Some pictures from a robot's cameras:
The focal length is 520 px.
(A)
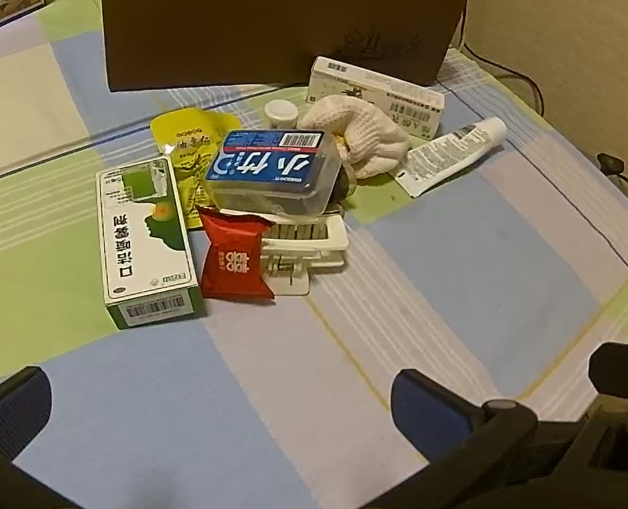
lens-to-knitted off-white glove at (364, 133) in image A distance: 39.4 cm.
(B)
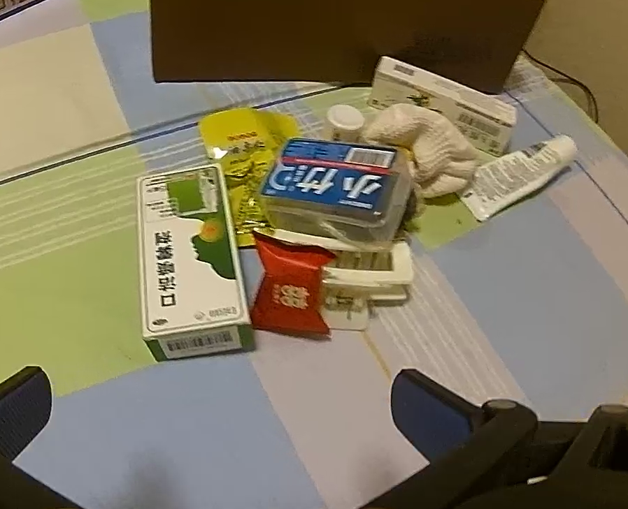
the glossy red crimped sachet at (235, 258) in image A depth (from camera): 30.6 cm.
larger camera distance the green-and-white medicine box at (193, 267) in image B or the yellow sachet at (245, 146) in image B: The yellow sachet.
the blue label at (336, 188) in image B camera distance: 29.6 cm.
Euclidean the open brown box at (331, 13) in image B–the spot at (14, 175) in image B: 27.1 cm.
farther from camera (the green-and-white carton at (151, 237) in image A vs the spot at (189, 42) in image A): The spot at (189, 42) in image A.
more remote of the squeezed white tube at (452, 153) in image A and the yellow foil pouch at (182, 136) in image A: The squeezed white tube.
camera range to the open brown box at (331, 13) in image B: 38.0 cm.
